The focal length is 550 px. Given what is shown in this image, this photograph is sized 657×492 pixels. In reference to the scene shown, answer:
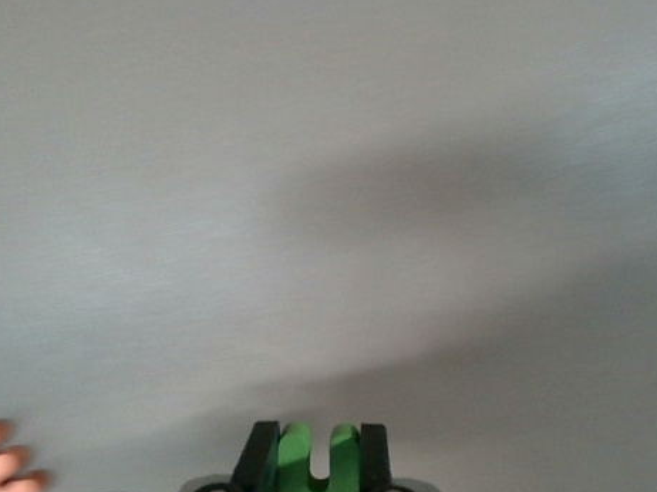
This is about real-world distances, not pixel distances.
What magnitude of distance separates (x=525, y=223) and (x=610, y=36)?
69 millimetres

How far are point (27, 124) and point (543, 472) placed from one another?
217 mm

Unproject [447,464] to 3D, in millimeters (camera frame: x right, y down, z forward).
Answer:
(42, 77, 190)

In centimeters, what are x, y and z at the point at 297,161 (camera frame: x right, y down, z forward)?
(-1.0, -2.9, 18.9)

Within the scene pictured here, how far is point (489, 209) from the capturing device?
0.611ft

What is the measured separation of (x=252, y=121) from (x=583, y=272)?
0.124m

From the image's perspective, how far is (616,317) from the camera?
18.5 centimetres

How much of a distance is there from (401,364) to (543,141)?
0.296 feet

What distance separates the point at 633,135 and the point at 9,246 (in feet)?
0.717

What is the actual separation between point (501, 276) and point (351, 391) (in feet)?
0.214

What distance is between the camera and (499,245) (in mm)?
186

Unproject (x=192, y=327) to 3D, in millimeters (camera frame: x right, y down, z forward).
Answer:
(-47, 29, 194)

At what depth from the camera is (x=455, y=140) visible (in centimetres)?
18.6

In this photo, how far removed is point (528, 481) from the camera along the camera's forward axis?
18.9cm

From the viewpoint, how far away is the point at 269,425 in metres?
0.158

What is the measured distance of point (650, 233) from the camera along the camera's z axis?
0.601ft

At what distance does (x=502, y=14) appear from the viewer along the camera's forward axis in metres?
0.183

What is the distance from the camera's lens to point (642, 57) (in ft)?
0.595
